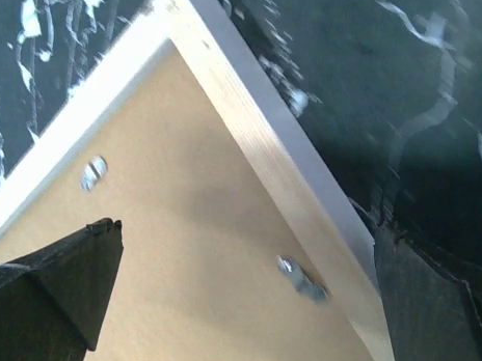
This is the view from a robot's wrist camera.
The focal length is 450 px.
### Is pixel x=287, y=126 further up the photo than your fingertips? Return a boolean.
true

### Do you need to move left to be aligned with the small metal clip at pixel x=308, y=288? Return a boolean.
false

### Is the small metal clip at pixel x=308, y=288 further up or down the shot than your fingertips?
down

